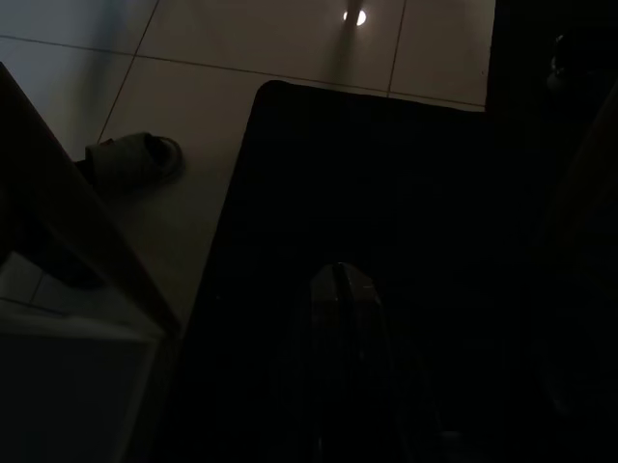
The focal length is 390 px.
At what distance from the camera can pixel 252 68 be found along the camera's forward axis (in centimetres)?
93.2

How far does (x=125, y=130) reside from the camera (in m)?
0.90

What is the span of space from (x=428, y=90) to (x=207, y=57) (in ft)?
1.79

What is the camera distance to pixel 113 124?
90.2cm

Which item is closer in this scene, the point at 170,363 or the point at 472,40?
the point at 170,363

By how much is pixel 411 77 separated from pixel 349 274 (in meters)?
0.92

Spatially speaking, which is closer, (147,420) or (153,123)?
(147,420)

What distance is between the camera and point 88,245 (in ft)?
1.33

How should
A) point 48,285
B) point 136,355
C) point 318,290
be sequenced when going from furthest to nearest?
point 48,285 → point 136,355 → point 318,290

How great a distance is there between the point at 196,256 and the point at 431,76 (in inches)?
26.71

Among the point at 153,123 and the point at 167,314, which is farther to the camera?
the point at 153,123

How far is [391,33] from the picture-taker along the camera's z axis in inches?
37.31

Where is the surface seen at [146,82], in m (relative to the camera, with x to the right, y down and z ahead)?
(-0.407, -0.367, 0.933)

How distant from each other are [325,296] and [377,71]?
3.048ft

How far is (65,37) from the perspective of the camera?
989mm

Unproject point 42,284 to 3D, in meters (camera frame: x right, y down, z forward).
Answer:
(-0.585, 0.115, 0.817)

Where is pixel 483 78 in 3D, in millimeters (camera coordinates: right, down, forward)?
(403, -360, 894)

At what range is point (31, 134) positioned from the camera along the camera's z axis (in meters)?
0.28

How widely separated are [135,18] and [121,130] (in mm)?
339

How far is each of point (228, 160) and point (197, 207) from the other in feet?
0.42

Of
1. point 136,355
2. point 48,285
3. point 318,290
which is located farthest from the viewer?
point 48,285

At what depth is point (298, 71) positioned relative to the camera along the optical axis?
92.3 cm

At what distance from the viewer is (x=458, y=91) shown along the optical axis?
88.7cm
